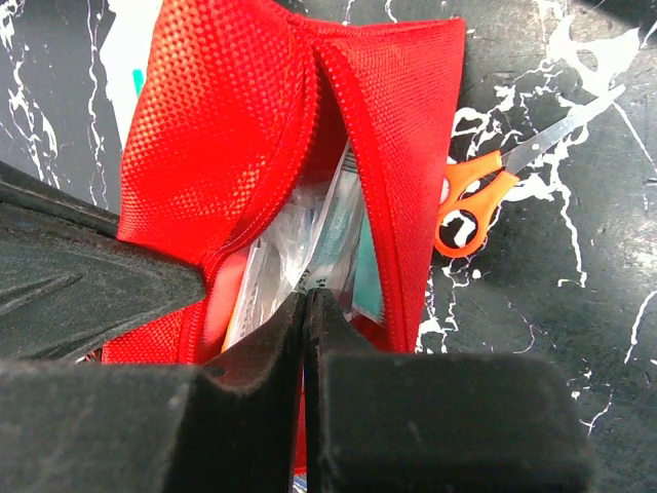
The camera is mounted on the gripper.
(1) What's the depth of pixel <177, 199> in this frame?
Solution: About 0.090 metres.
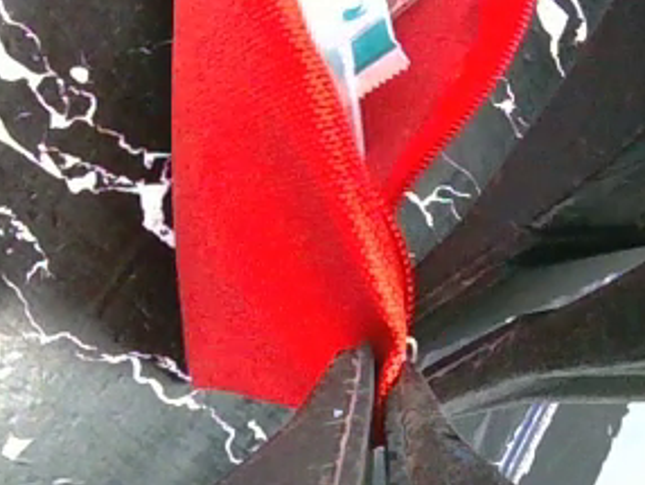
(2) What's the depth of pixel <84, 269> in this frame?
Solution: About 0.242 metres.
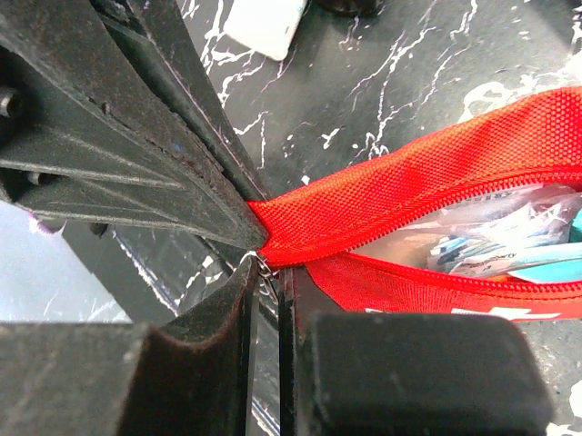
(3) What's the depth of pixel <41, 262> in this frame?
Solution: About 0.424 metres.
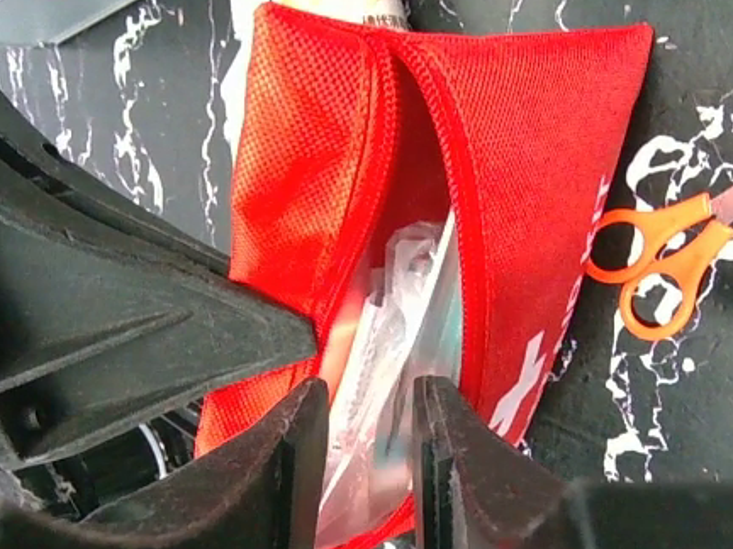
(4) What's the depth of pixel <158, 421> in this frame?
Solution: About 0.459 metres.
